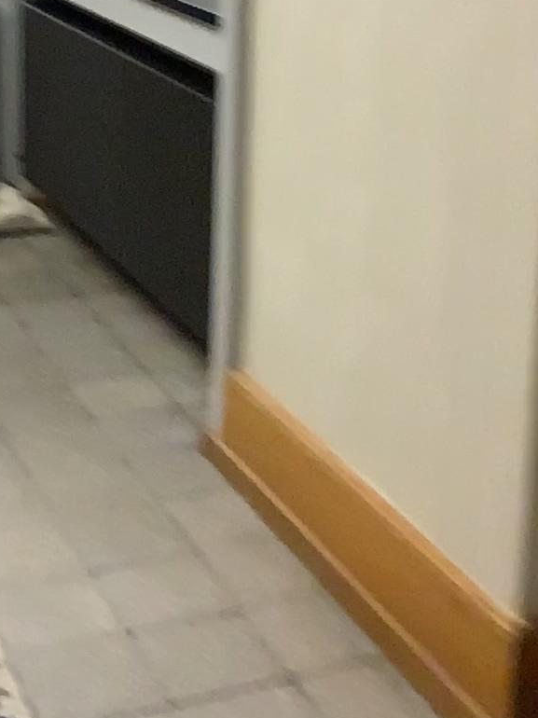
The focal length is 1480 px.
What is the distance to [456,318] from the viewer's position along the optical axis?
7.07 feet

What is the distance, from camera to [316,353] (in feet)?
8.47

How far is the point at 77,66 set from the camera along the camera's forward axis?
144 inches

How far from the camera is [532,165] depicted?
1.98 m

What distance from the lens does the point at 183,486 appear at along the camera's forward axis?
2.93m

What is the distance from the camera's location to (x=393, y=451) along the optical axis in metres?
2.39

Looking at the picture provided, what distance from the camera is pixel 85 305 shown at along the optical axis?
12.7 ft

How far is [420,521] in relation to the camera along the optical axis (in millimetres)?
2336

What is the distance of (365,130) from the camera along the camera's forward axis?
2317 millimetres
